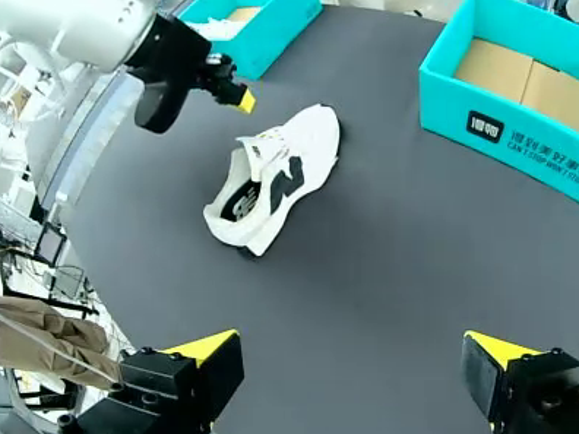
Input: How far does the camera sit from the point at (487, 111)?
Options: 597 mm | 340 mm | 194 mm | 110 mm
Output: 340 mm
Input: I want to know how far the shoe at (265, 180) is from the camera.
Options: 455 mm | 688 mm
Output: 455 mm
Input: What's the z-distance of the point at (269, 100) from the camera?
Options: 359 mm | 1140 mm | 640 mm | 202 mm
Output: 640 mm
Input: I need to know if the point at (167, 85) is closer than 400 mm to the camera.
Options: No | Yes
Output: Yes
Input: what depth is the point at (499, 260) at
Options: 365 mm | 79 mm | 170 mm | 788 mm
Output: 365 mm
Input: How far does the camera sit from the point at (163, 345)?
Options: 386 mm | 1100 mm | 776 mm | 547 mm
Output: 547 mm
